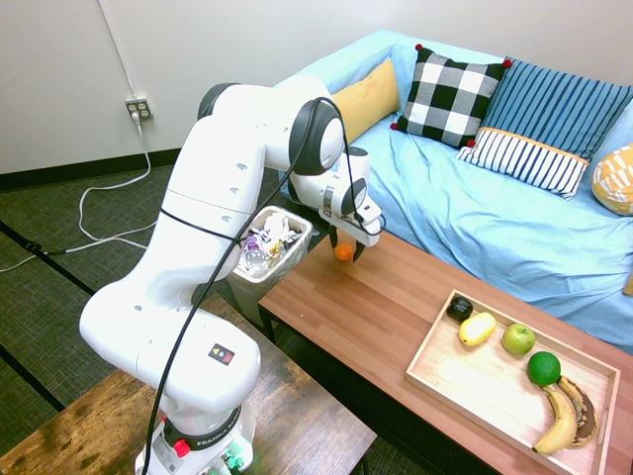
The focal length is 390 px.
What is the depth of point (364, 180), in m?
0.95
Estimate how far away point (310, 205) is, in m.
0.96
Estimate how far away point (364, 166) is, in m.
0.96
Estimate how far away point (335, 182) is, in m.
0.92
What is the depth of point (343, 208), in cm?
91.6
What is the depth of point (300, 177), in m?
0.89
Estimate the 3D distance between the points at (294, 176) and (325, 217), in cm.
30.1
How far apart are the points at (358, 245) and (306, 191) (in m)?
0.27
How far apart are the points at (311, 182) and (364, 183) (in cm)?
12.8
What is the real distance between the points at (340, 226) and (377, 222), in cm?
11.9
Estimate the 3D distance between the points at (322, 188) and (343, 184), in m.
0.05
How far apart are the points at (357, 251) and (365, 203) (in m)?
0.16
